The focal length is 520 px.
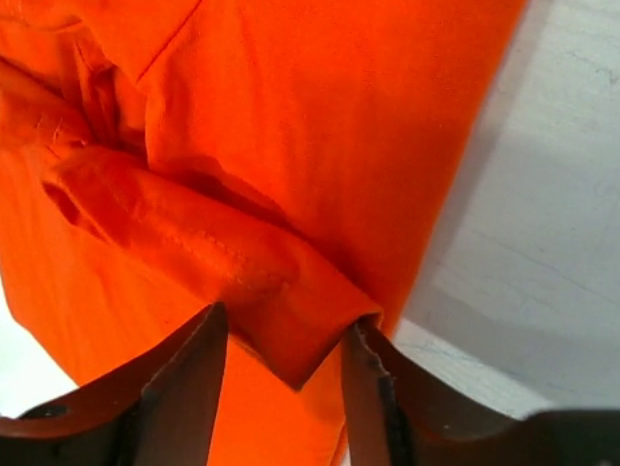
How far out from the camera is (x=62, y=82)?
0.197m

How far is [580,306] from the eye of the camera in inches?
4.71

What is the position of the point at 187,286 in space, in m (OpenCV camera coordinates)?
(-0.036, 0.016, 0.153)

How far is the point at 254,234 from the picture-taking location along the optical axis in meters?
0.146

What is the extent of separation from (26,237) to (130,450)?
230 millimetres

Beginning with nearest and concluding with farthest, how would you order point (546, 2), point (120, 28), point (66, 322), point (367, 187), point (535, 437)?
point (535, 437) < point (546, 2) < point (367, 187) < point (120, 28) < point (66, 322)

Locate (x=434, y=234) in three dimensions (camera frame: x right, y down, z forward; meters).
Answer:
(0.032, 0.000, 0.135)

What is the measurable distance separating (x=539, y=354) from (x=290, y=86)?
94 millimetres

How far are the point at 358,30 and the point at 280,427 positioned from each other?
0.447 ft

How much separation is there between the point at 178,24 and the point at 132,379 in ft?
0.338

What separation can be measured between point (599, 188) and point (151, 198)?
0.396 feet

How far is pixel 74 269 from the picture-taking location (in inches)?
9.29

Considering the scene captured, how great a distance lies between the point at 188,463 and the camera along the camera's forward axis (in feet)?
0.322

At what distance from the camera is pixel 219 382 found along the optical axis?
5.50 inches

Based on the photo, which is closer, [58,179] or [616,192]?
[616,192]

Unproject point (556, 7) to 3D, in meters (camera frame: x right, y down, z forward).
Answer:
(0.047, -0.043, 0.102)

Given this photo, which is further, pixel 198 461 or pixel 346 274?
pixel 346 274

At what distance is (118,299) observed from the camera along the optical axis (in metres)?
0.217

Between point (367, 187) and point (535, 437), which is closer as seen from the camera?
point (535, 437)

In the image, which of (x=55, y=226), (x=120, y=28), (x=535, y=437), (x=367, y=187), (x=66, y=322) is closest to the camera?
(x=535, y=437)

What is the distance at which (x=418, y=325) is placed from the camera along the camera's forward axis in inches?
5.89

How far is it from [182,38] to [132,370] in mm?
98

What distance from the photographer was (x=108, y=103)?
0.186 m
